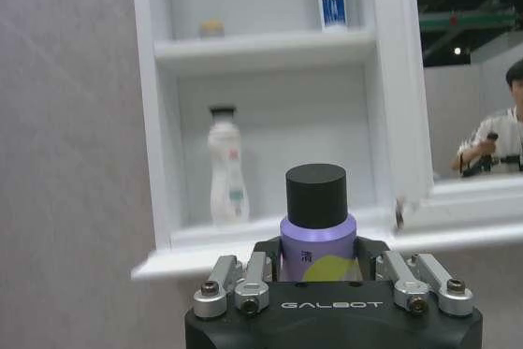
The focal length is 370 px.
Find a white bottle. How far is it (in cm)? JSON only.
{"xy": [229, 206], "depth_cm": 42.5}
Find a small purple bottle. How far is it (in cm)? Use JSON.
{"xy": [316, 227], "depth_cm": 19.7}
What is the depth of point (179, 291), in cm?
52.5
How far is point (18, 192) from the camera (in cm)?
51.5
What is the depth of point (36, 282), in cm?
51.8
